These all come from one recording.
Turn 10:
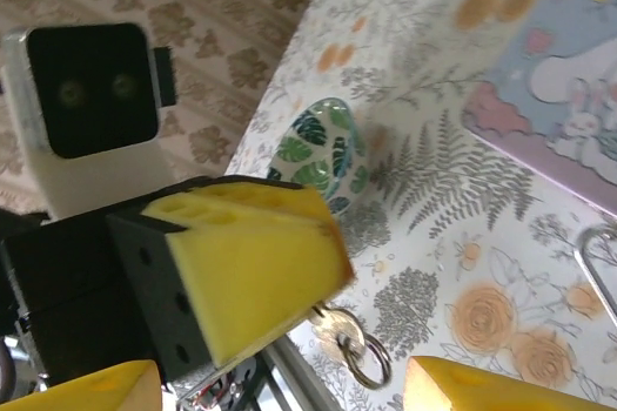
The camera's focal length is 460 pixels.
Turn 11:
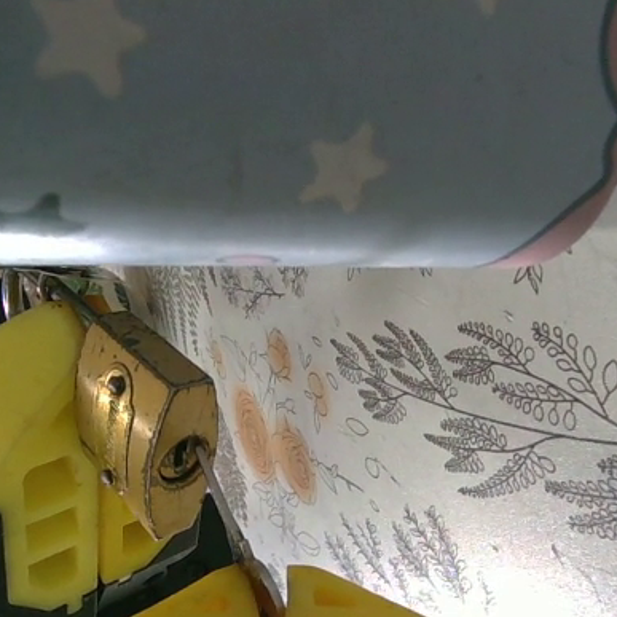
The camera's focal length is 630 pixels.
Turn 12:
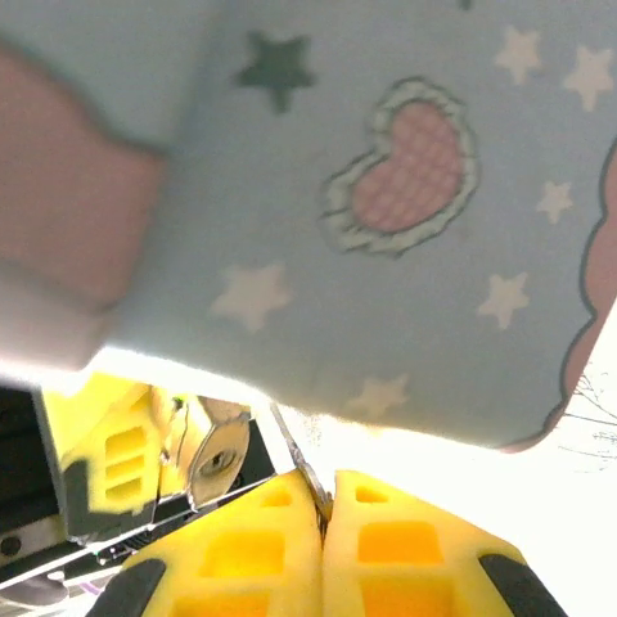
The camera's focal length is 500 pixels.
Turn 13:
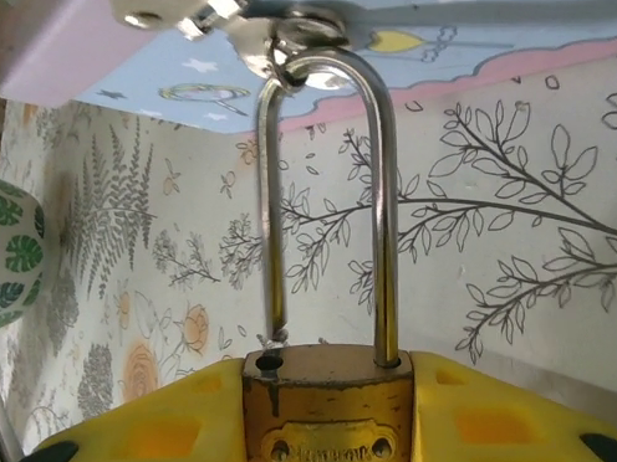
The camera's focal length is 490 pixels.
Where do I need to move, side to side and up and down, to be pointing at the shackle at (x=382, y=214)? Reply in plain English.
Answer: 9 mm right and 36 mm up to line up with the shackle at (x=382, y=214).
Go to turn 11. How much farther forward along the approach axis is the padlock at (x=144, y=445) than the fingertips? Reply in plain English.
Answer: Something like 16 mm.
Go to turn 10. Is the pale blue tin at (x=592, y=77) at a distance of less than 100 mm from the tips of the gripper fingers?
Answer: nope
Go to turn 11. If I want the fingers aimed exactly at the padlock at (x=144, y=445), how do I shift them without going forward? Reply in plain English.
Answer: 19 mm left and 18 mm up should do it.
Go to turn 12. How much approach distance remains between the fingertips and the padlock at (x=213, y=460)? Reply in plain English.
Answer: Around 14 mm to go.
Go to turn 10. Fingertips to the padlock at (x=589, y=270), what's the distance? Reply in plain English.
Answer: 171 mm in a straight line.
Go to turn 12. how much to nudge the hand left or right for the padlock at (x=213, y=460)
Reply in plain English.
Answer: 23 mm left, approximately.
